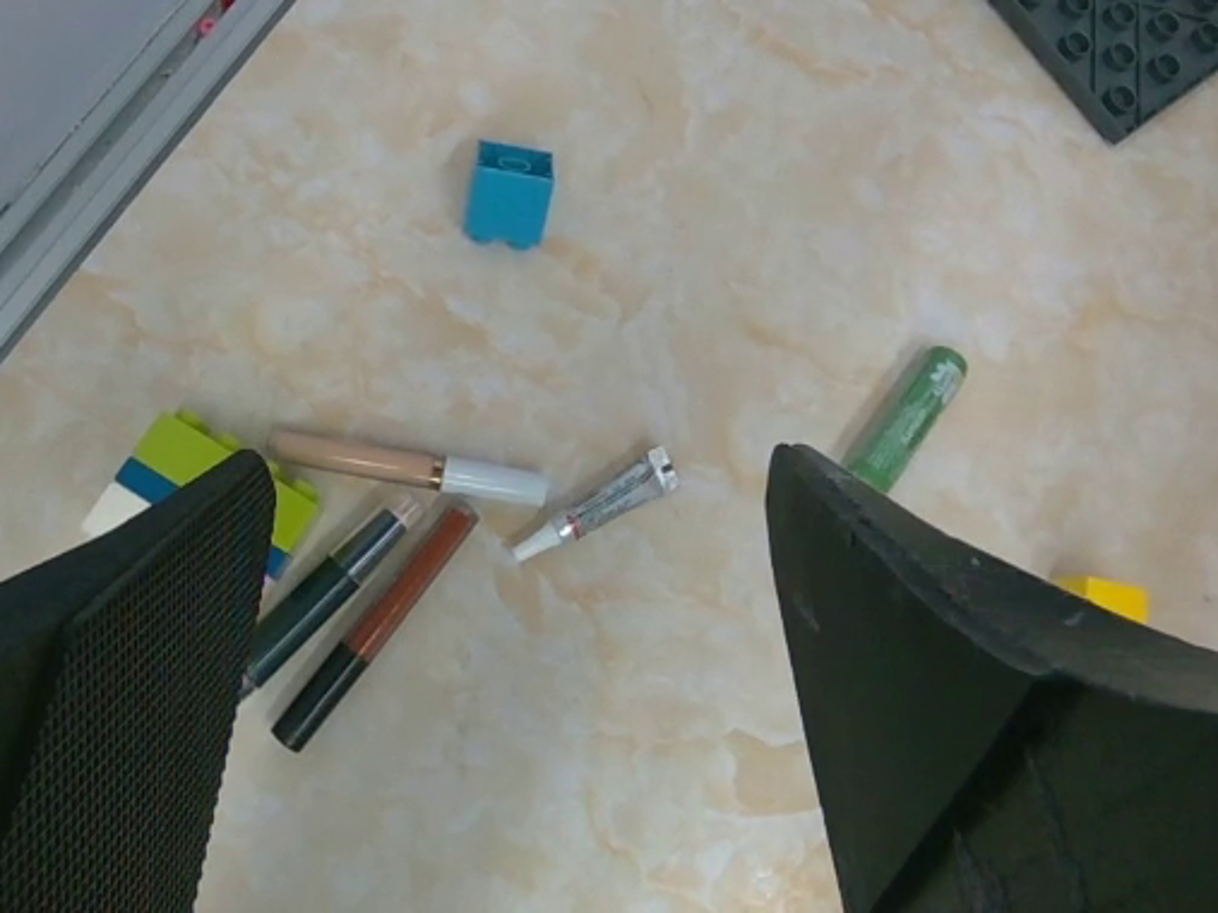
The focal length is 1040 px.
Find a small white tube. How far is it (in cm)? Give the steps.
Location: (647, 479)
Edges: (514, 546), (672, 464)
Size in the image = sqrt((672 - 514)^2 + (546 - 464)^2) = 178 px
Real size: about 6.9 cm
Distance = focal length * real size / size in the image = 1040 * 6.9 / 178 = 40.3 cm
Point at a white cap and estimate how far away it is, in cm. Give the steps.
Location: (469, 479)
Edges: (444, 473), (545, 493)
Size in the image = sqrt((545 - 444)^2 + (493 - 473)^2) = 103 px
Real size: about 3.9 cm
Distance = focal length * real size / size in the image = 1040 * 3.9 / 103 = 39.4 cm
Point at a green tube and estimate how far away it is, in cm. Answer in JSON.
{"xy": [916, 402], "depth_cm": 41.3}
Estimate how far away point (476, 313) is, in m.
0.42
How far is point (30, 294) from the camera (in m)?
0.40
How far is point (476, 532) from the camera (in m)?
0.39
